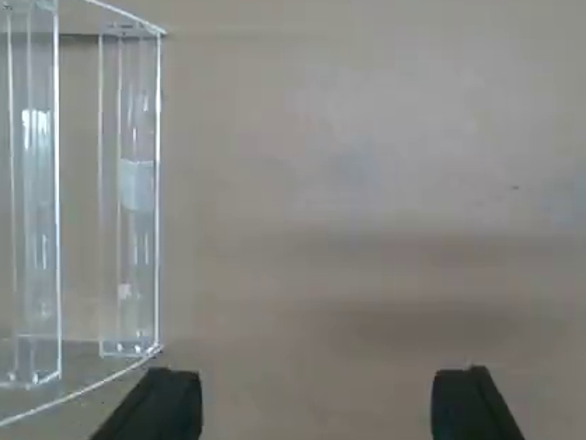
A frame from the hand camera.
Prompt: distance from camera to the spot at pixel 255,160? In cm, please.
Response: Depth: 52 cm.

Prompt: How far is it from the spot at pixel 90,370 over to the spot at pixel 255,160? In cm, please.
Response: I get 25 cm.

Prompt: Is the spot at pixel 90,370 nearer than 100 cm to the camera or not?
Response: yes

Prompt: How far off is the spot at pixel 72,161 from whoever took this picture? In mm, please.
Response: About 557 mm from the camera.

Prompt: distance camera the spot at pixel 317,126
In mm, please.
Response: 509 mm.

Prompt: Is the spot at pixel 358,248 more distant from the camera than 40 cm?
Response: yes

